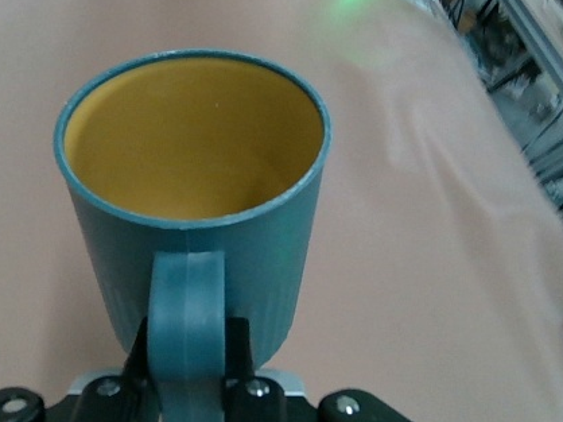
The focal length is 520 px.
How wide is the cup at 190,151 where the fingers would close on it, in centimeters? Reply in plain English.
To fit around the cup at 190,151, the fingers should spread 6.3 cm.

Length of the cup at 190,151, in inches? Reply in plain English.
Lengthwise, the cup at 190,151 comes in at around 3.9 in.

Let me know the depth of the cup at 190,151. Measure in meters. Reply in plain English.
The distance between the lens and the cup at 190,151 is 0.178 m.

